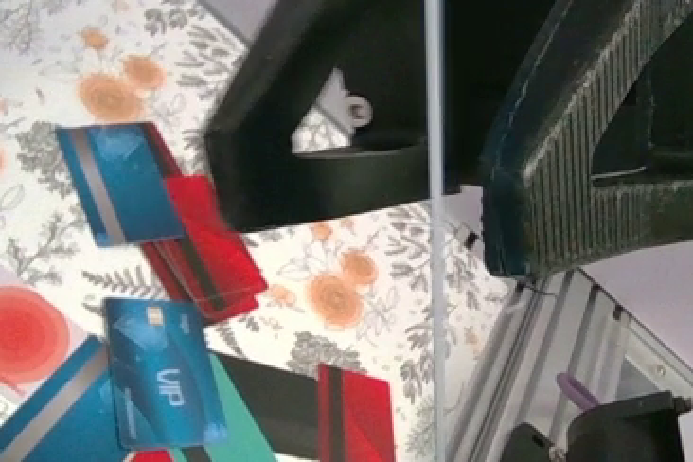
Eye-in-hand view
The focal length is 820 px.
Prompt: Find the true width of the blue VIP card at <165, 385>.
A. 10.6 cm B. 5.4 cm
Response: B

